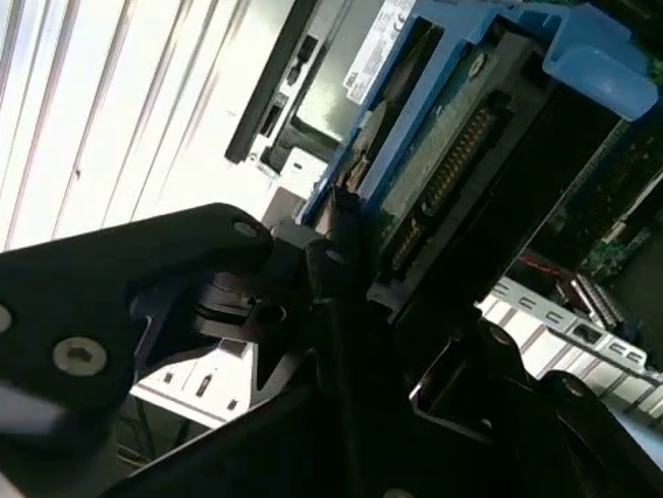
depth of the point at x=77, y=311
7.5 centimetres

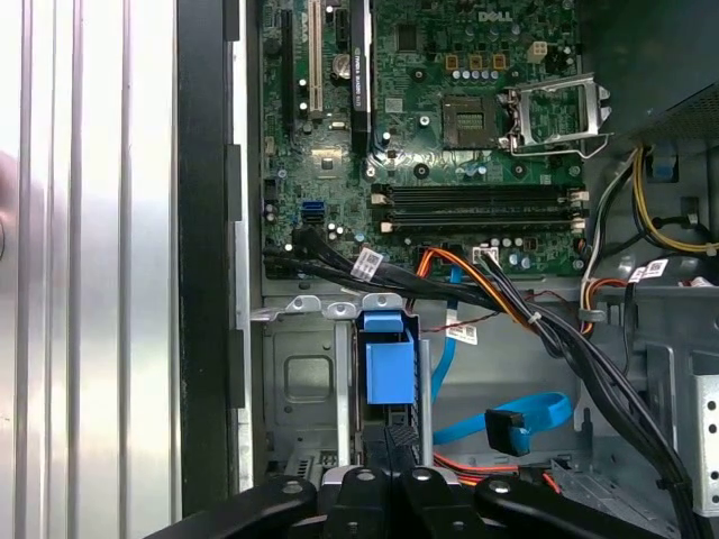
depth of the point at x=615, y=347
28.5 centimetres

